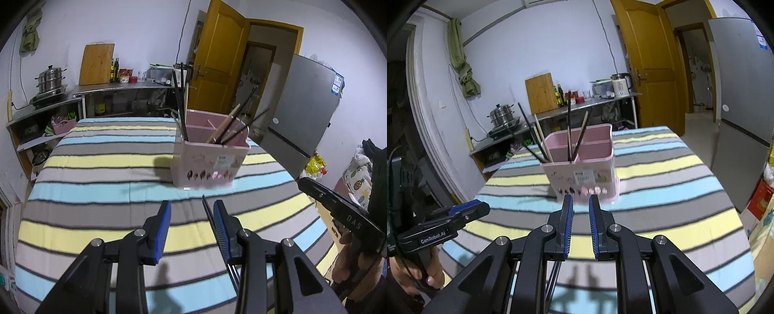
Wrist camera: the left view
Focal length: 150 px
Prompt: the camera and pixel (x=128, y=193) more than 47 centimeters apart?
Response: no

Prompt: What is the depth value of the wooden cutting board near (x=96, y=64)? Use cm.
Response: 95.0

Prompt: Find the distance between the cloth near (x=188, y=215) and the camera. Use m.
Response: 0.261

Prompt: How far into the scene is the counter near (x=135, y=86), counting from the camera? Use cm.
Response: 109.6

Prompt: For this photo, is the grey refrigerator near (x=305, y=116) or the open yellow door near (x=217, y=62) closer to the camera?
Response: grey refrigerator

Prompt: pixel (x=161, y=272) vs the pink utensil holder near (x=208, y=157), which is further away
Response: pink utensil holder near (x=208, y=157)

